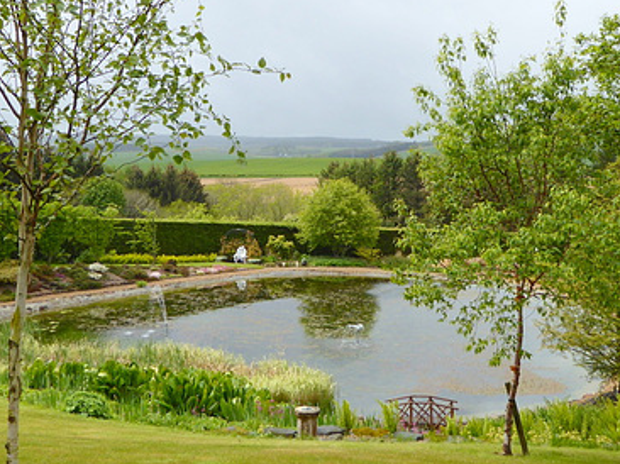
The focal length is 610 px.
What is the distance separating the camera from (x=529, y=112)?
8.13 m

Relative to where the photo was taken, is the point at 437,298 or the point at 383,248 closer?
the point at 437,298

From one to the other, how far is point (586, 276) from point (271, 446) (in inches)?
184

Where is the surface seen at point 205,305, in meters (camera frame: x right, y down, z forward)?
(-4.16, 2.92, 24.56)

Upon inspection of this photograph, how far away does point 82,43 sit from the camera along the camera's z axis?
422 centimetres

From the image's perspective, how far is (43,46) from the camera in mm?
4031

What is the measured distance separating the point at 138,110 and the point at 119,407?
8.32 metres

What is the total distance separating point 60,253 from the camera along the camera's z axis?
2950cm

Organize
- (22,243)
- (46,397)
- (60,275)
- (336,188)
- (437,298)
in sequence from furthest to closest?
1. (336,188)
2. (60,275)
3. (46,397)
4. (437,298)
5. (22,243)

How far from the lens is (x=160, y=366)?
1303 centimetres

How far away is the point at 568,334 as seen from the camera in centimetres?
1261

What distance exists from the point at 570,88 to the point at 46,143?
21.9 feet

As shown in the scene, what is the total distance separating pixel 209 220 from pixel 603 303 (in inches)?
1374

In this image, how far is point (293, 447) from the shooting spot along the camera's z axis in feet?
27.5

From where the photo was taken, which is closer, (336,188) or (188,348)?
(188,348)

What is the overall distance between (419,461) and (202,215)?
3903cm

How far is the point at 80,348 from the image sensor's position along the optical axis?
50.1 ft

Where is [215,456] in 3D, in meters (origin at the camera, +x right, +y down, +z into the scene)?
(-1.10, 2.60, 7.23)

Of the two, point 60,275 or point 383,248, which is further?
point 383,248

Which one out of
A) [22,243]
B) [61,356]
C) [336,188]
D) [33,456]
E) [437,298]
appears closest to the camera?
[22,243]

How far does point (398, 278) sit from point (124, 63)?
5.40 metres

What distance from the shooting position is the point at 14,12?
372 centimetres

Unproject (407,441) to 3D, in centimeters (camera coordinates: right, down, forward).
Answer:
(160, 344, 1029)
